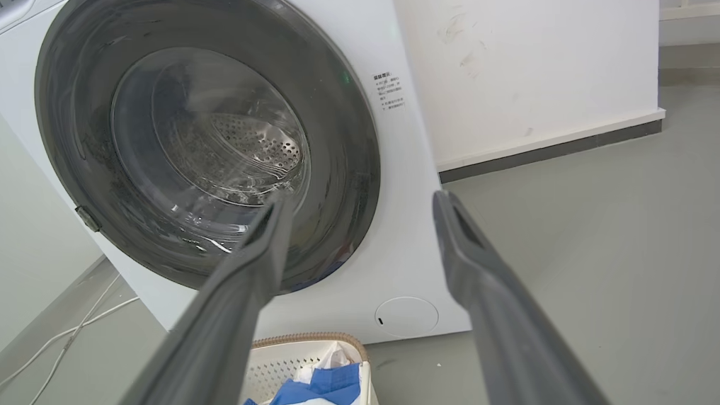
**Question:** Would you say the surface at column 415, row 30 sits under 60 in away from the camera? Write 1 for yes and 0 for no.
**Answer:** 1

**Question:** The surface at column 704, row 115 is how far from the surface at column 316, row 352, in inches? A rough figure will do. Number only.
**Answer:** 50

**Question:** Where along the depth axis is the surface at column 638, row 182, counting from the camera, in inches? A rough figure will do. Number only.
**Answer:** 34

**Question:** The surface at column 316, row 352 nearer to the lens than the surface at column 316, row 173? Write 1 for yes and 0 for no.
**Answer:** 0

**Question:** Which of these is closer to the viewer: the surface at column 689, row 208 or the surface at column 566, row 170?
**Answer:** surface at column 689, row 208

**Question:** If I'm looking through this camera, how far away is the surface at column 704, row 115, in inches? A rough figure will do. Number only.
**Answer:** 39

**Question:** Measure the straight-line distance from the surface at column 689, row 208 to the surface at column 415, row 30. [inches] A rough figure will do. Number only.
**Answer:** 30

